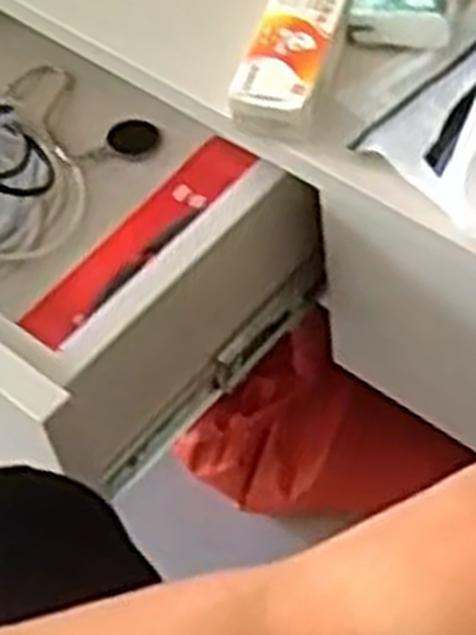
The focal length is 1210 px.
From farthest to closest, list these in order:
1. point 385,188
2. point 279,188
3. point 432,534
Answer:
point 279,188 > point 385,188 > point 432,534

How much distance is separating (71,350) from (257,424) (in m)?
0.337

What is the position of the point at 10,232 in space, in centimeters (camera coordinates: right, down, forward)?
(-14.4, -5.5, 78.2)

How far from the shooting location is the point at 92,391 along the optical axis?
603 mm

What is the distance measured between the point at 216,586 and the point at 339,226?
40.8 centimetres

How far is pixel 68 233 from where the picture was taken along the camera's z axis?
791 mm

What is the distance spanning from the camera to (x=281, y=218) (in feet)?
2.228

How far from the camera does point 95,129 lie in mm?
829

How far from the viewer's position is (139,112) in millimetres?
825

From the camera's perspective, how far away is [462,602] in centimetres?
26.8

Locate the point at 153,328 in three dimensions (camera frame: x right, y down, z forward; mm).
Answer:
(-43, 5, 631)

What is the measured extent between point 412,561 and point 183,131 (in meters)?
0.563

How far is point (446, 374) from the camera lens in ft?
2.503

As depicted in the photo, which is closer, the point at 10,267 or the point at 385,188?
the point at 385,188

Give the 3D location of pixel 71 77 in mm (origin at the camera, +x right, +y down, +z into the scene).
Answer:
(-118, -170, 859)

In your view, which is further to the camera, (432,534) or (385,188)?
(385,188)

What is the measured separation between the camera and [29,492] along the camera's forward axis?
0.442 metres

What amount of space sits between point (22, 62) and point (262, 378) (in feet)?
0.952

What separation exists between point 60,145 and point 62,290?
0.121 m

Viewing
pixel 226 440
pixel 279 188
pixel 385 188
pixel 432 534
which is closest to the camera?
pixel 432 534

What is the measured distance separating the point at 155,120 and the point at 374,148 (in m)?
0.272

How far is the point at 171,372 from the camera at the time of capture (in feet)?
2.201
